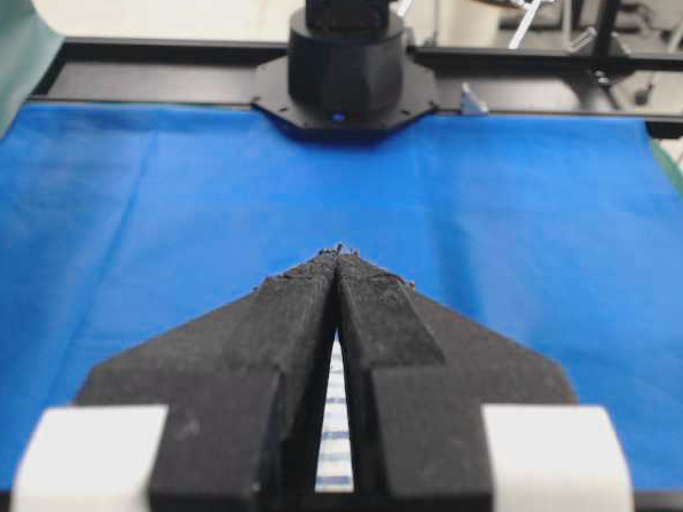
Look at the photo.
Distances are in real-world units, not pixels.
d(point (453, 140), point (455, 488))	77.7 cm
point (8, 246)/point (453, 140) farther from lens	point (453, 140)
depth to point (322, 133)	81.3 cm
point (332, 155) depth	79.6 cm
